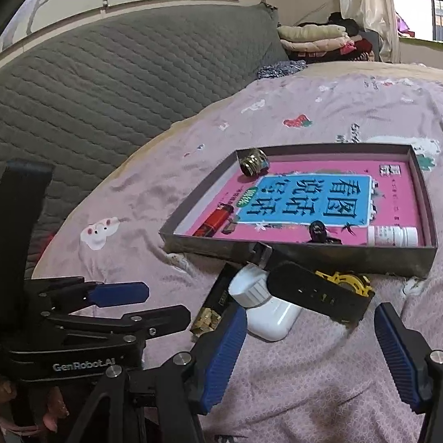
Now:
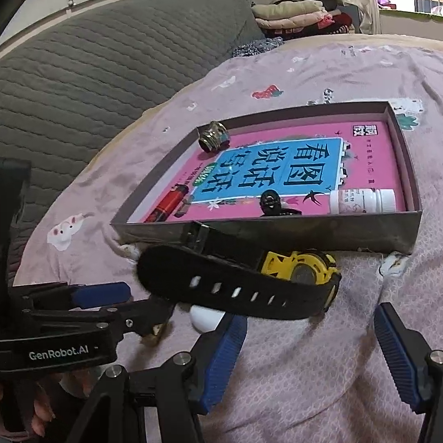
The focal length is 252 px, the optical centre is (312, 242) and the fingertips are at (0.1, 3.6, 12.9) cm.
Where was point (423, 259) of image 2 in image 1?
[436, 283]
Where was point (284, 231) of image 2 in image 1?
[327, 255]
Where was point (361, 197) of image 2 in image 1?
[392, 233]
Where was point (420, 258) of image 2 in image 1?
[434, 282]
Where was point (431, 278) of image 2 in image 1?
[441, 297]
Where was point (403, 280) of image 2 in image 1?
[421, 298]
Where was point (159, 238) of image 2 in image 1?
[210, 251]
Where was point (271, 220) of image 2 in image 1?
[316, 246]
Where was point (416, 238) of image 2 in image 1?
[431, 267]
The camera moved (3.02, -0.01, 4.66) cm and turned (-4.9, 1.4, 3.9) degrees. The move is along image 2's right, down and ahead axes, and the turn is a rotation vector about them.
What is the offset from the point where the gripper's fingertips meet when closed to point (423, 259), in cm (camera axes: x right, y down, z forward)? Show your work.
Match in image 1: (436, 283)
Lens distortion: too large to triangulate
Depth: about 15.9 cm
Right of the camera: about 7.6 cm
Down from the camera: about 1.1 cm
From the fingertips = (right, down, depth) - fingertips = (7.6, 1.1, 15.9) - (0.1, 3.6, 12.9) = (7.5, -2.5, 3.0) cm
Between the fingers? no
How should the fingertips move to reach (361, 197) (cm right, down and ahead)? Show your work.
Match in image 1: (392, 233)
Lens distortion: too large to triangulate
Depth: about 16.8 cm
Right of the camera: about 3.4 cm
Down from the camera: about -3.1 cm
From the fingertips = (right, down, depth) - fingertips = (3.4, -3.1, 16.8) - (0.1, 3.6, 12.9) = (3.3, -6.7, 3.9) cm
Between the fingers? no
